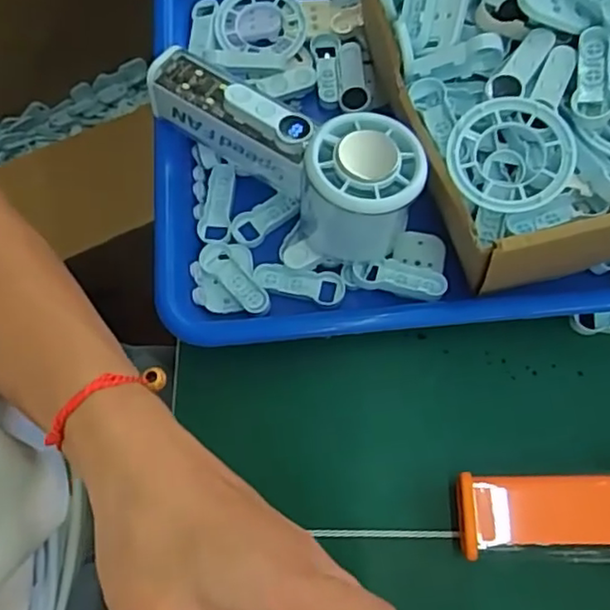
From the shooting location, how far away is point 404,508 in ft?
1.056

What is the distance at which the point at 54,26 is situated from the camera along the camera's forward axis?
741mm

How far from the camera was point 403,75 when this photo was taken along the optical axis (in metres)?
0.325

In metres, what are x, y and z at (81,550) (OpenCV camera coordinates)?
(-0.132, 0.145, 0.377)

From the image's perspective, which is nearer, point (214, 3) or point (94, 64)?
point (214, 3)

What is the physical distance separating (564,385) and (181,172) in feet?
0.792

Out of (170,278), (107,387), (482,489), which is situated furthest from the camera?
(170,278)

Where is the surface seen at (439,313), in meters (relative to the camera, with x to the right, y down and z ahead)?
(0.068, 0.004, 0.324)

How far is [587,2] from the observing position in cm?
31.0

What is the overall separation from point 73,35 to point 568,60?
652 millimetres

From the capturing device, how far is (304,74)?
0.387 meters

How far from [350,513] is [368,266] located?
0.129m

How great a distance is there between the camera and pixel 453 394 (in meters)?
0.339

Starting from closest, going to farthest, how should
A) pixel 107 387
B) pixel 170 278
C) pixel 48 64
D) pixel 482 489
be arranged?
pixel 107 387, pixel 482 489, pixel 170 278, pixel 48 64

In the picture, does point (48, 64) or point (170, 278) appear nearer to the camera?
point (170, 278)

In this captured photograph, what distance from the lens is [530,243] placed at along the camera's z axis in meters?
0.278

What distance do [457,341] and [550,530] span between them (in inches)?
4.12

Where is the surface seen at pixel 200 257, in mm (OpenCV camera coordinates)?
(-59, -27, 356)

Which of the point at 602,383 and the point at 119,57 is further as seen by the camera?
the point at 119,57

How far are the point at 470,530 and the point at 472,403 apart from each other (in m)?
0.067

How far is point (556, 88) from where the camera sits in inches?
12.04

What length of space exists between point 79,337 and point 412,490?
18.0cm

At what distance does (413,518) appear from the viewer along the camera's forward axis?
320 millimetres
